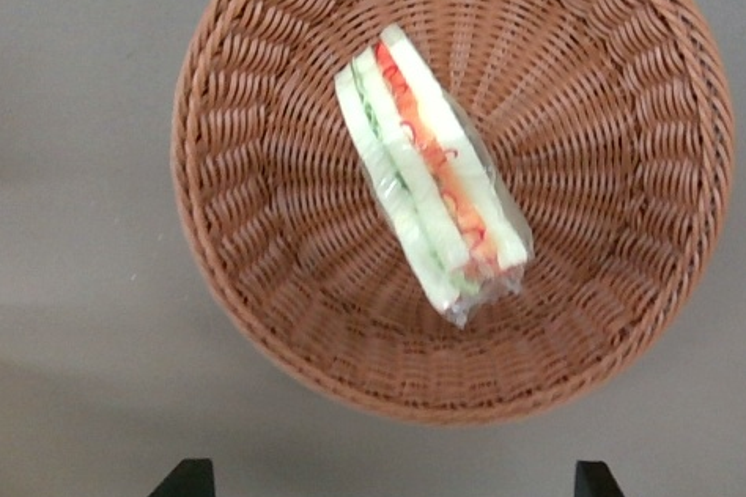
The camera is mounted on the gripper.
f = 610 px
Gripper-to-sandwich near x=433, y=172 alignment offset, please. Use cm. 0.8 centimetres to the right, 7.8 centimetres up.
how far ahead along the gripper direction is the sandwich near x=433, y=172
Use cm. Around 12.5 centimetres.
